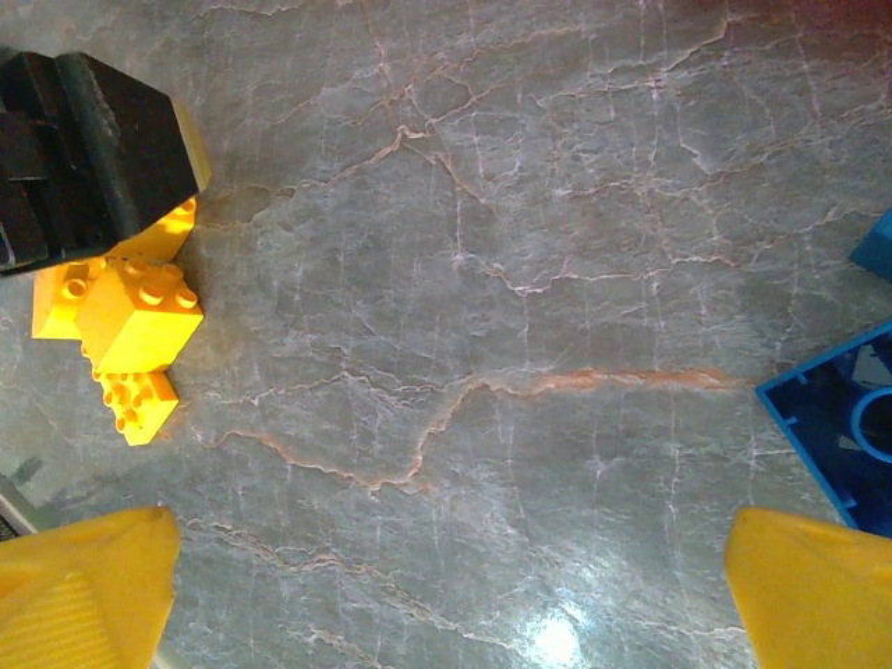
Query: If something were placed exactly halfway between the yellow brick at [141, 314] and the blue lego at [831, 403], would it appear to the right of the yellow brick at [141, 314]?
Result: yes
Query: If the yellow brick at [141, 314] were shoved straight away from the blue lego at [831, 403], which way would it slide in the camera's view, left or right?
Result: left
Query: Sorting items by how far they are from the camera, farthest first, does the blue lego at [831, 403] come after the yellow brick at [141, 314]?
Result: yes
